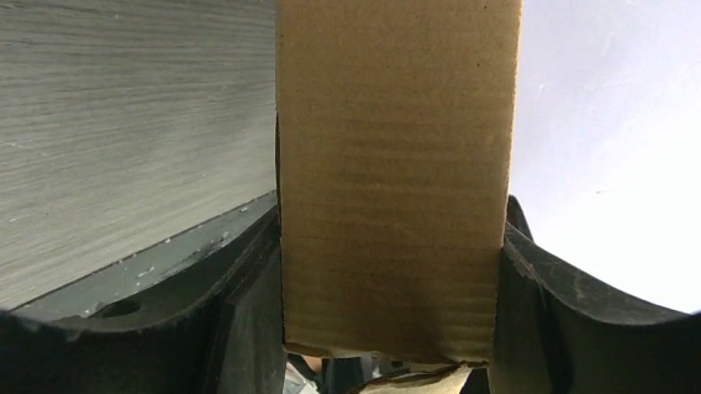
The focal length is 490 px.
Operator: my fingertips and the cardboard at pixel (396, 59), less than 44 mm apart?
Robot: no
